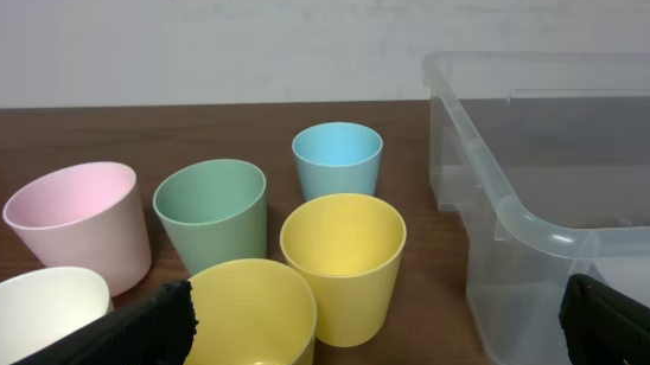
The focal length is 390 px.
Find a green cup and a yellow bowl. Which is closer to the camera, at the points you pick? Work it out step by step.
Green cup: pixel (210, 205), depth ≈ 31.3 cm
Yellow bowl: pixel (345, 231), depth ≈ 28.1 cm
Depths: 28.1 < 31.3
Answer: yellow bowl
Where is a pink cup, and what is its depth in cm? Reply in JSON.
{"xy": [68, 236], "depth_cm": 24.8}
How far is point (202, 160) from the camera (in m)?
0.463
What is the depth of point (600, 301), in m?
0.079
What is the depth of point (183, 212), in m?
0.293
